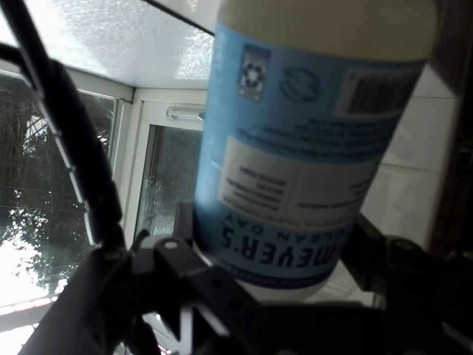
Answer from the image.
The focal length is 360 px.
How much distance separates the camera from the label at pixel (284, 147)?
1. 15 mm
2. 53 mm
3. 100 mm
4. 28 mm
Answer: 3. 100 mm
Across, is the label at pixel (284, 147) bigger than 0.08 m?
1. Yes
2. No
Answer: 2. No
